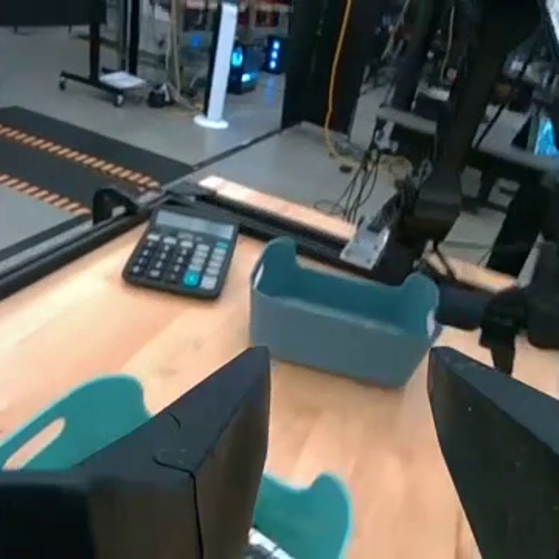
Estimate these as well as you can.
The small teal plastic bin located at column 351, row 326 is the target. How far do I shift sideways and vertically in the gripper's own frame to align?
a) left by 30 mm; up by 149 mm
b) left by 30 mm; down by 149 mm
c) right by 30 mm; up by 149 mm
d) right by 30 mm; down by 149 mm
d

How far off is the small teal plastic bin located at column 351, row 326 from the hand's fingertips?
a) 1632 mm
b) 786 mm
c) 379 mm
c

